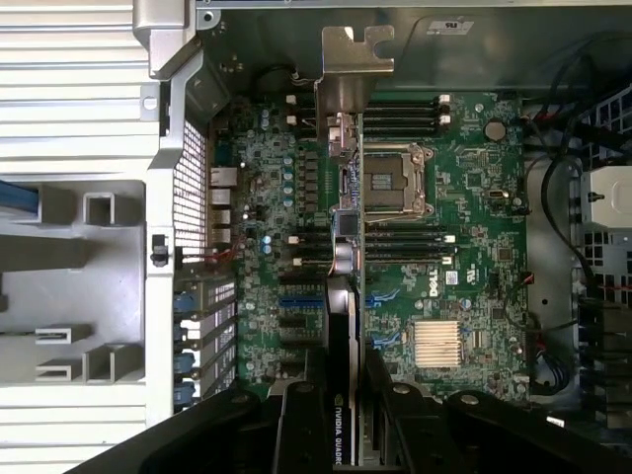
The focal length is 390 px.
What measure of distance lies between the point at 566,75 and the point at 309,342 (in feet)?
1.11

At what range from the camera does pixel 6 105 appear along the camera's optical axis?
41.0 centimetres

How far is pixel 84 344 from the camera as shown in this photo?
0.39 metres

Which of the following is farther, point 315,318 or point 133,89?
point 133,89

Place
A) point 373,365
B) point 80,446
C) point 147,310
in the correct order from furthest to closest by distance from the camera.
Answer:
point 80,446
point 147,310
point 373,365

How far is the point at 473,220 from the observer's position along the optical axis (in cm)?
38.2

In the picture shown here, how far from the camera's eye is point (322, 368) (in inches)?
5.41

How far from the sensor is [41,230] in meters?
0.39

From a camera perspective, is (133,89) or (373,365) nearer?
(373,365)

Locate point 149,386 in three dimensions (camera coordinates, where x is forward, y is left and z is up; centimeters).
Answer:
(23.1, 10.0, -8.7)

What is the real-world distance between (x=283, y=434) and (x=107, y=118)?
0.42 meters

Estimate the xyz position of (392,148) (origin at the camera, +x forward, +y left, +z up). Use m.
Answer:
(0.382, -0.074, 0.091)

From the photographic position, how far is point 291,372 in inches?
14.49

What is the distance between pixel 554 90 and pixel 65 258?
0.47 meters

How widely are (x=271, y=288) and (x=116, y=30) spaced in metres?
0.32

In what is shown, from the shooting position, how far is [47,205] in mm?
369

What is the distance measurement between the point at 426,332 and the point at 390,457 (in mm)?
291

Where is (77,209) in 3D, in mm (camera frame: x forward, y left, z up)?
(399, 247, 32)

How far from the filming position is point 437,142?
15.08 inches

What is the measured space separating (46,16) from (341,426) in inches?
19.77

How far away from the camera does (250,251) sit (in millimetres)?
380

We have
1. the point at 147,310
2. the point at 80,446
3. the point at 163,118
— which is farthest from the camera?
the point at 80,446

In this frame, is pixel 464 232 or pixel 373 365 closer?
pixel 373 365
